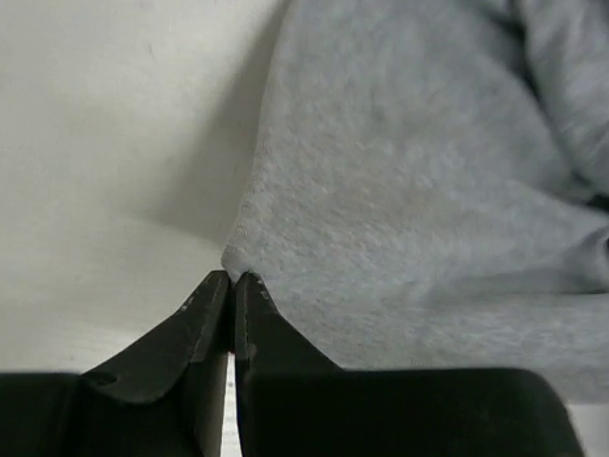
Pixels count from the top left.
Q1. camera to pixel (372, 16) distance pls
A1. roughly 23.7 cm

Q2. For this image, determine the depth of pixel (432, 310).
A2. roughly 25.8 cm

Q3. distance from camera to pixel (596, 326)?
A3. roughly 30.0 cm

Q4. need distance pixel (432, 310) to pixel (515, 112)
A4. roughly 11.4 cm

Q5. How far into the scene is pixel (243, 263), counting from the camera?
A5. roughly 20.7 cm

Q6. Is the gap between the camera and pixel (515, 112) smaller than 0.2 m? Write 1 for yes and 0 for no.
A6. 0

